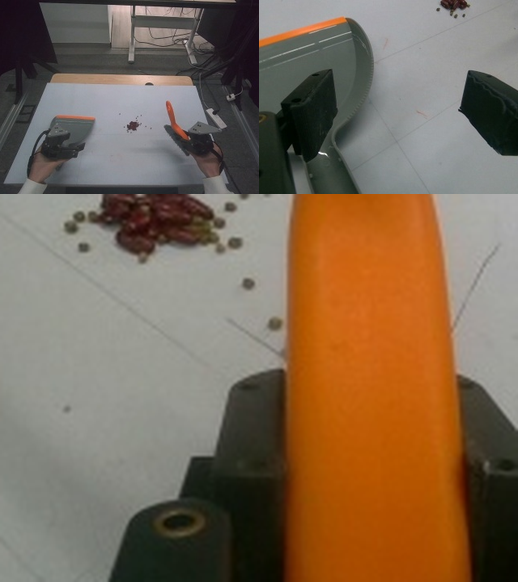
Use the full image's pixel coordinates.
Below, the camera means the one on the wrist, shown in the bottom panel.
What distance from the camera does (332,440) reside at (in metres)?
0.083

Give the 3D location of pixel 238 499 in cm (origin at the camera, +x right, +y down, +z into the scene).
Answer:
(-0.2, 1.4, 7.8)

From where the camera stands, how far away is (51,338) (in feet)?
0.813

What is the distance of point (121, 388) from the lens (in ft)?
0.773

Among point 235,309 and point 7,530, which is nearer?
point 7,530

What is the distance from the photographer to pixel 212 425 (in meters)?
0.228

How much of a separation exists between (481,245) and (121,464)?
0.620 feet

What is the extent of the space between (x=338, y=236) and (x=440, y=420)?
3.5 centimetres

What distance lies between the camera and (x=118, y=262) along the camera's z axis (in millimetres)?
272

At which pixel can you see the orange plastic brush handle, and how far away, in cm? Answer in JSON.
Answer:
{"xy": [373, 329], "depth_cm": 9.0}

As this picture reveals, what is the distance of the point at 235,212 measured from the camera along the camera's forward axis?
293mm

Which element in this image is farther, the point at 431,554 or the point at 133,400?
the point at 133,400

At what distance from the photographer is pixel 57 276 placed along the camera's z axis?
0.267m

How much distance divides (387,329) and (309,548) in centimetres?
3.3

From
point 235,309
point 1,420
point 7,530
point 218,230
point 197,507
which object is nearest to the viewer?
point 197,507

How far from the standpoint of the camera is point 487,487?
76mm

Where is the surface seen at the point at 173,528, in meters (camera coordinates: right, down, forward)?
(-0.010, 0.016, 0.073)

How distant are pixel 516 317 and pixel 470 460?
0.671 feet
